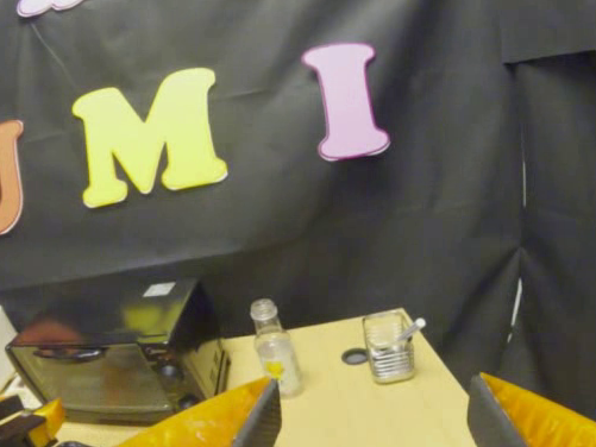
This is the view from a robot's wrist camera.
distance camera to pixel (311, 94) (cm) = 82.9
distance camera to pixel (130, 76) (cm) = 79.3
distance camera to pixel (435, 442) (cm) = 40.0
